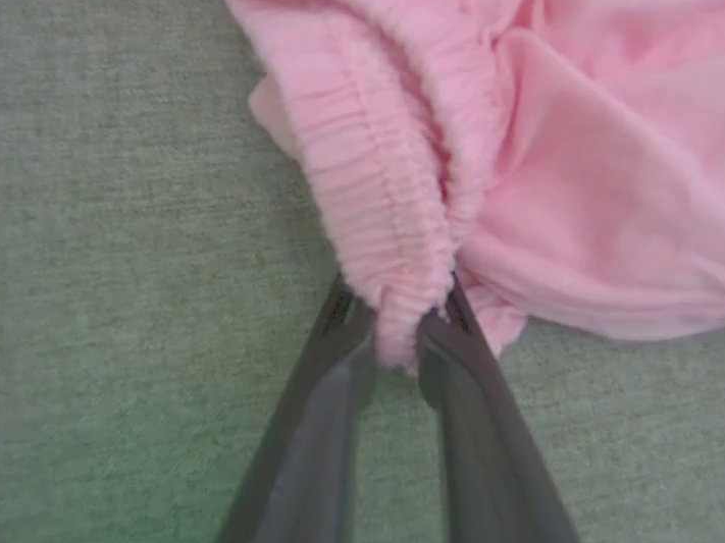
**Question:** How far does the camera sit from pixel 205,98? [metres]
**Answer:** 0.104 m.

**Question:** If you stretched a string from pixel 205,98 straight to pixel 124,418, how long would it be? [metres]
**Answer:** 0.066 m.

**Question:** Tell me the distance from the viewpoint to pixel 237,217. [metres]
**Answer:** 0.102 m.

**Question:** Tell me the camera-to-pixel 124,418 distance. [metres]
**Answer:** 0.096 m.

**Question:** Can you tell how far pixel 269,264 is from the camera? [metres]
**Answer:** 0.101 m.

